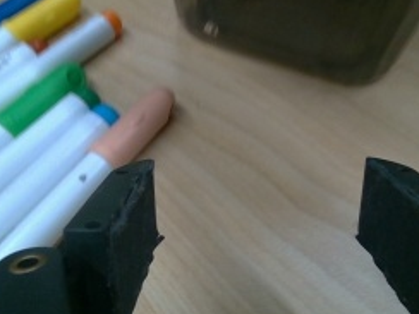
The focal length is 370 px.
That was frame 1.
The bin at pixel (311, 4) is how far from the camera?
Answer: 16.3 cm
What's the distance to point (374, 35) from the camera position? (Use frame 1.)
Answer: 16.4 cm
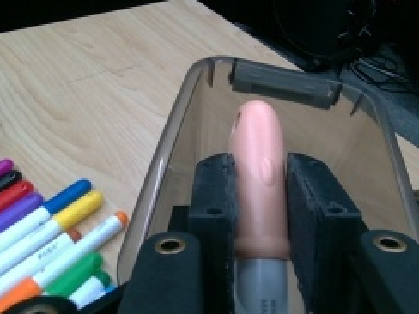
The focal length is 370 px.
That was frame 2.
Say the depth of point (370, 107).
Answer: 30.2 cm
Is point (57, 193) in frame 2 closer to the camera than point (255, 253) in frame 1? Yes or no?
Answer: no
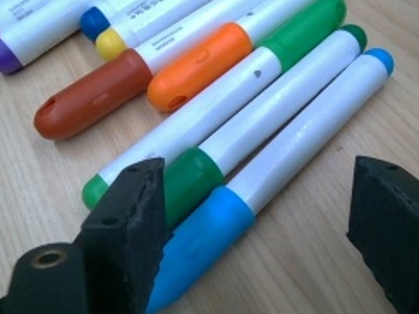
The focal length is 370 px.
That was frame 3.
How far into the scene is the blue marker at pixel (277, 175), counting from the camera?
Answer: 12.8 cm
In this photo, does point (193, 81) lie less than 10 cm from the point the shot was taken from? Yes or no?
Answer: no
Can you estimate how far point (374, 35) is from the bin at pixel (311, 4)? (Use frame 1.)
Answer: 3.2 cm
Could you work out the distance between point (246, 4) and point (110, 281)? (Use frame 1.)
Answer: 15.1 cm
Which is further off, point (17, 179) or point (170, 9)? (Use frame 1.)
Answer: point (170, 9)
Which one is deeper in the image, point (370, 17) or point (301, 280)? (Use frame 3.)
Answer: point (370, 17)
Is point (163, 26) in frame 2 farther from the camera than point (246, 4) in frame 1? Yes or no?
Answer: yes
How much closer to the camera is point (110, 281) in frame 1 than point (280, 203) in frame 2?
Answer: 2.4 cm
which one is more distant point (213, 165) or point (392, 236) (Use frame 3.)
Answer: point (213, 165)
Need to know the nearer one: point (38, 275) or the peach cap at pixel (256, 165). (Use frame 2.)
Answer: the peach cap at pixel (256, 165)
